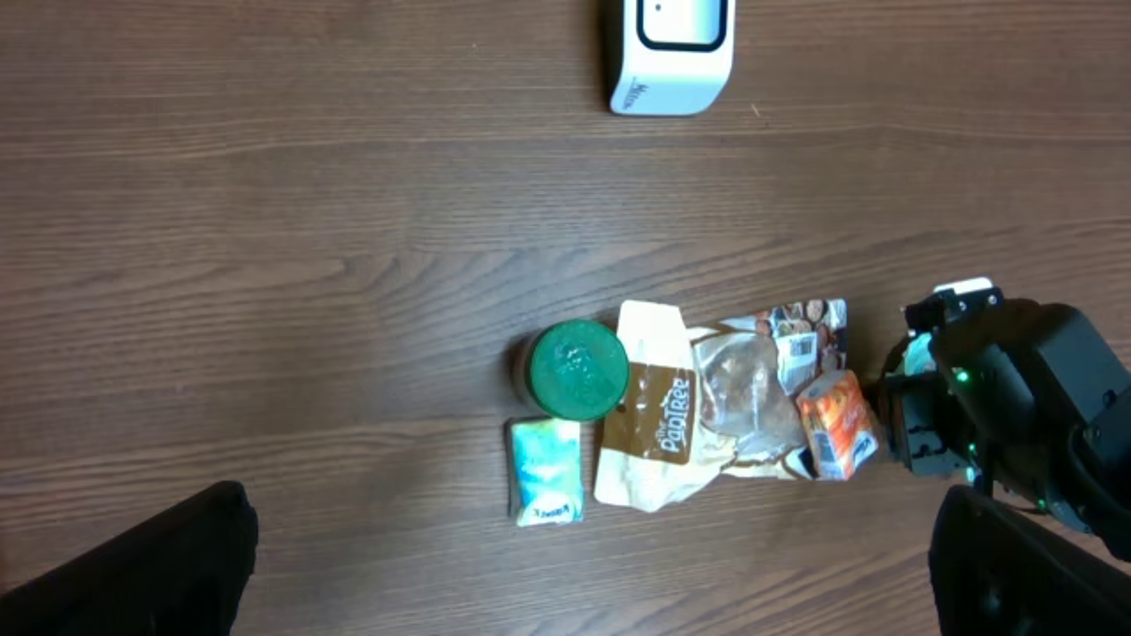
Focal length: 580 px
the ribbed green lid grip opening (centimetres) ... 6
